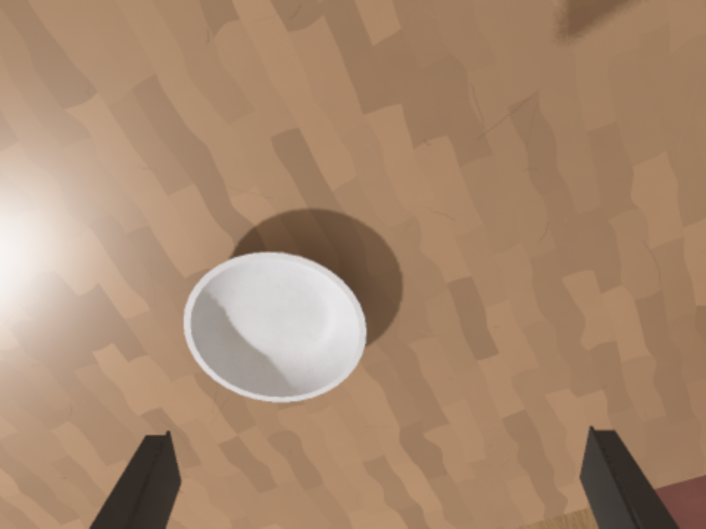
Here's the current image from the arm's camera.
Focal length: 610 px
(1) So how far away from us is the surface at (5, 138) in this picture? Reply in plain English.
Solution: 25.8 cm or so.
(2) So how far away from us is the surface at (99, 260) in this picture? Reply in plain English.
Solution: 28.5 cm or so.
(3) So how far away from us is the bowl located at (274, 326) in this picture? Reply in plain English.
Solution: 29.7 cm or so.
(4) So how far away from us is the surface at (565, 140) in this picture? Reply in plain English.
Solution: 25.3 cm or so.
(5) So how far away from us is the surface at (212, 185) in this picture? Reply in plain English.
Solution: 26.6 cm or so.
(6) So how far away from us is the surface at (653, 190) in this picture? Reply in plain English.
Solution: 26.3 cm or so.
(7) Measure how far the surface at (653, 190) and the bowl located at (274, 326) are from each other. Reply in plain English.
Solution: They're about 18.3 cm apart.
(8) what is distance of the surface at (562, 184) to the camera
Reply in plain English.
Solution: Approximately 26.3 cm.
